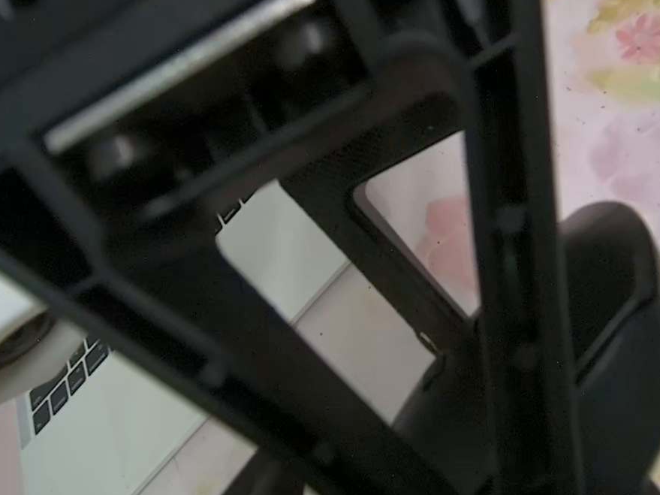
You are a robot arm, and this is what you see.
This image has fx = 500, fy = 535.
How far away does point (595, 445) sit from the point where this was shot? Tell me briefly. Point (595, 445) is at a depth of 6.0 centimetres.
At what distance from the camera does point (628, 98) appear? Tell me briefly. Measured from the camera, point (628, 98) is 23.6 centimetres away.
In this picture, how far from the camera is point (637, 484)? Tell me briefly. Measured from the camera, point (637, 484) is 6.1 centimetres away.
